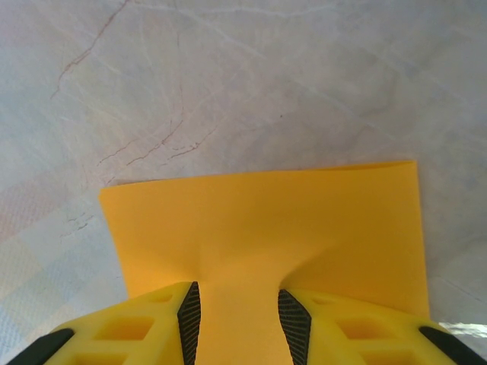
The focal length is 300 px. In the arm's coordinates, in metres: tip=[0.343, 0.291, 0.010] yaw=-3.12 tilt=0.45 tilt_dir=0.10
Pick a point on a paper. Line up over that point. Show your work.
Paper: at (337, 231)
Going straight down, the gripper lands at: (246, 292)
Gap right in the image ≈ 0.024 m
Gap up in the image ≈ 0.031 m
Image right, in the arm's axes = (cos(yaw), sin(yaw)) = (cos(-3.12), sin(-3.12)) = (-1.000, -0.022)
Image up, in the arm's axes = (-sin(yaw), cos(yaw)) = (0.022, -1.000)
Move = gap right × image right + gap up × image up = 0.024 × (-1.000, -0.022) + 0.031 × (0.022, -1.000) = (-0.023, -0.032) m
New position = tip + move = (0.343, 0.291) + (-0.023, -0.032) = (0.320, 0.259) m
Distance to move = √((-0.023)² + (-0.032)²) = 0.039 m
Lined up already (within 0.02 m)? 0.039 ≥ 0.02, so no
